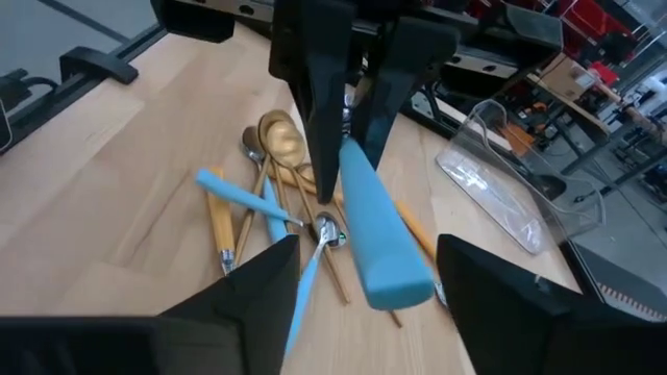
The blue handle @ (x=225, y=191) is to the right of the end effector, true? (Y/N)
N
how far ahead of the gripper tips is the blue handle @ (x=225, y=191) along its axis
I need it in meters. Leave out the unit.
0.170
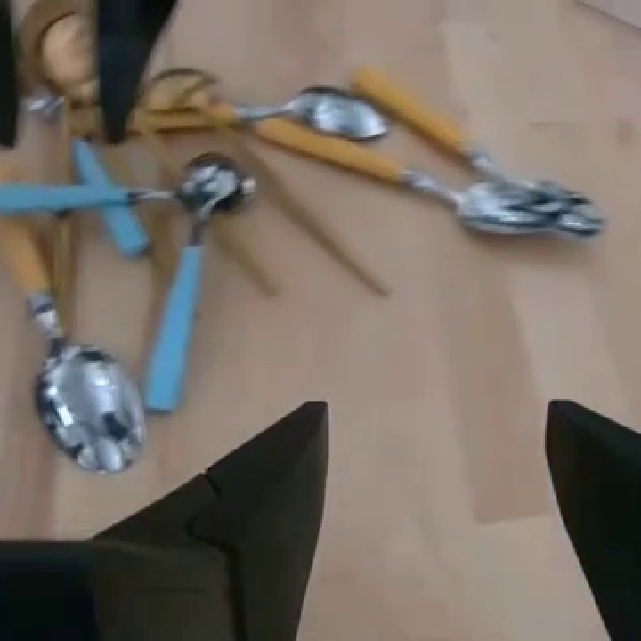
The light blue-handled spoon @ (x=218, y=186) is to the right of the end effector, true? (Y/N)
N
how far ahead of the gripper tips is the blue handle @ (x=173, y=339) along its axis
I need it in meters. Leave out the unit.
0.161
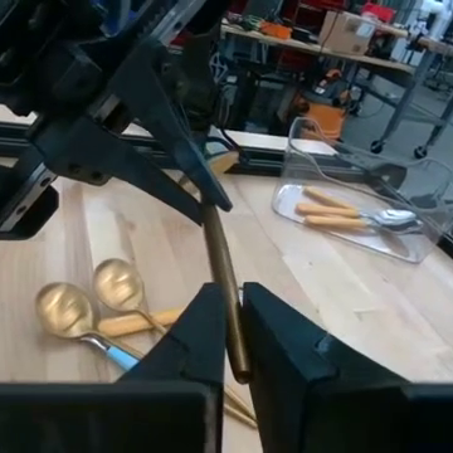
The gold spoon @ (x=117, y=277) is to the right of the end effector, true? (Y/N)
N
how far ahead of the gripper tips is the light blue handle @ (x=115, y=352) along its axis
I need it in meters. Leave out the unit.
0.178
